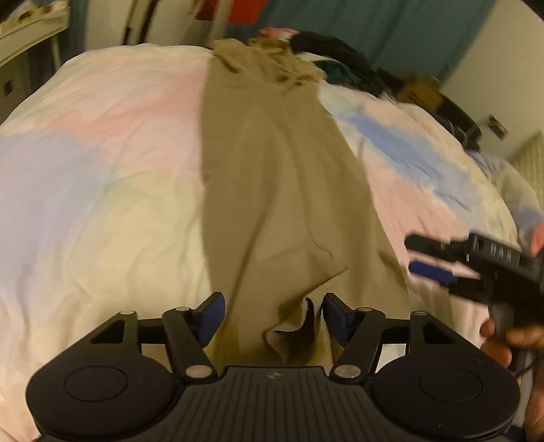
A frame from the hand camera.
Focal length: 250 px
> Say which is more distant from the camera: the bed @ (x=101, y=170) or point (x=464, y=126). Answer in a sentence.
It's point (x=464, y=126).
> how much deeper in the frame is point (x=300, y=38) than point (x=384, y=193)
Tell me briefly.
Looks like 583 mm.
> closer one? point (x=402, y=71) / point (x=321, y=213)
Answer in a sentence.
Point (x=321, y=213) is nearer the lens.
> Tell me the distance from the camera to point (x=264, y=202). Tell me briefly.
Maybe 251 mm.
